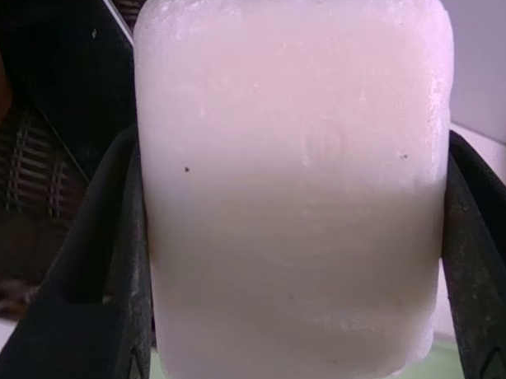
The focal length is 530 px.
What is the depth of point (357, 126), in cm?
9.6
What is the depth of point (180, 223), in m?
0.100
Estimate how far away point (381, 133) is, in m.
0.096
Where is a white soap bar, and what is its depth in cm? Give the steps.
Location: (297, 78)
Edge pixels: (145, 197), (443, 187)
Apparent size = √((443 − 145)² + (197 − 187)²) = 298 px
Physical size ≈ 5.6 cm
Distance = focal length × physical size ÷ apparent size = 530 × 5.6 ÷ 298 = 10.0 cm
